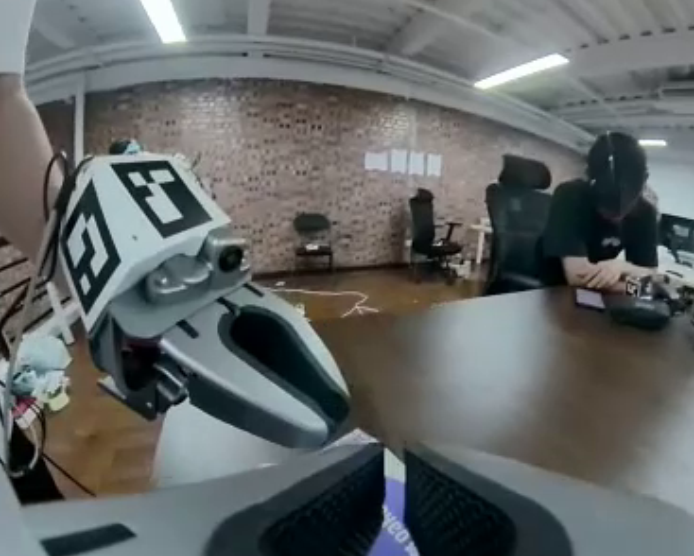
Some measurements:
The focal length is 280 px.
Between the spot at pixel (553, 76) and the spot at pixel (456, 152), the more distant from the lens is the spot at pixel (456, 152).
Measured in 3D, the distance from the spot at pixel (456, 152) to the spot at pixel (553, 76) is 1.8 m.
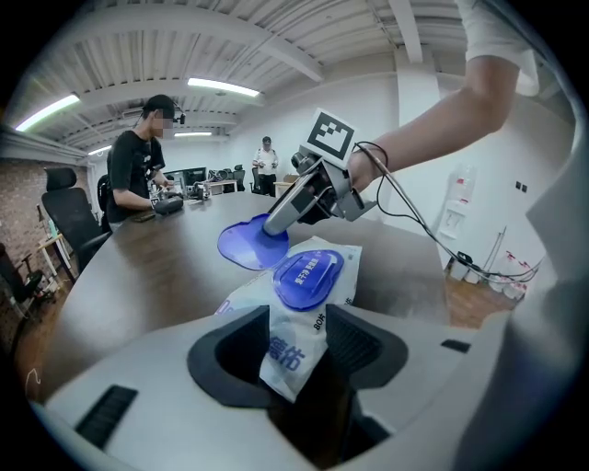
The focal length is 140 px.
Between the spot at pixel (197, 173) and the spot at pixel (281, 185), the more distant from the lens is the spot at pixel (197, 173).
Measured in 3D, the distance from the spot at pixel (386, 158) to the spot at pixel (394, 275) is 0.2 m.
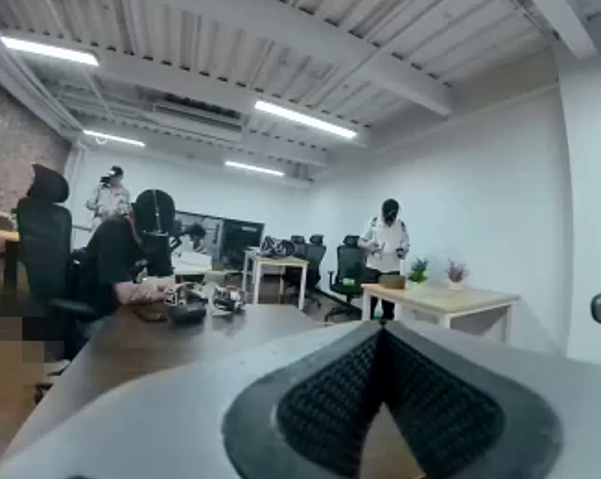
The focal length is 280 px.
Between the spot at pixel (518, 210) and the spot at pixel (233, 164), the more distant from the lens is the spot at pixel (233, 164).
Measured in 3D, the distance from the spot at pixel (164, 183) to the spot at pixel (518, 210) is 5.9 m.
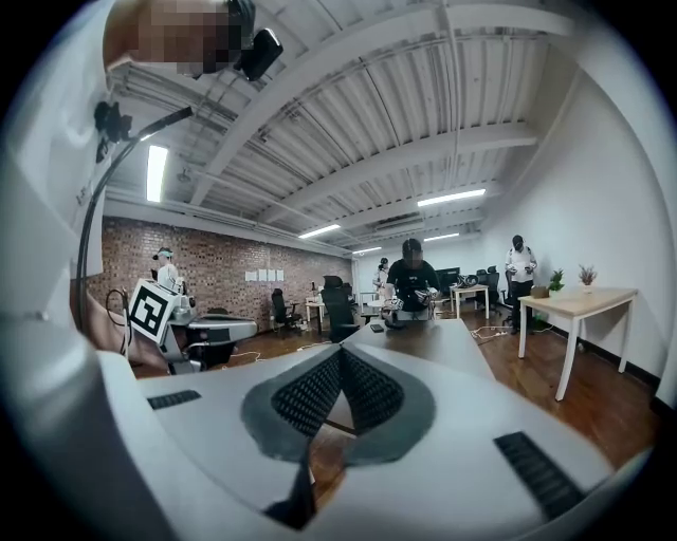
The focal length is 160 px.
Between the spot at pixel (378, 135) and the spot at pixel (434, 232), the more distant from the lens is the spot at pixel (434, 232).
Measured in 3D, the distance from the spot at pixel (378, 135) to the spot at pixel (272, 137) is 1.4 m.
